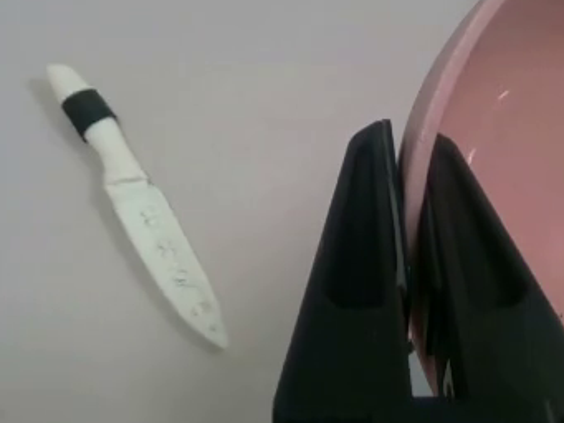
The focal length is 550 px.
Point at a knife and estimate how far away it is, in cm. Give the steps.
Location: (141, 223)
Endpoints: (118, 216), (162, 193)
Size in the image = √((162 - 118)² + (216 - 193)²) = 50 px
True size ≈ 2.6 cm
Distance from the camera = focal length · true size / size in the image = 550 · 2.6 / 50 = 28.6 cm
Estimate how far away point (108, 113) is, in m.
0.330
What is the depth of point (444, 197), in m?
0.096
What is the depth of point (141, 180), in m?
0.311
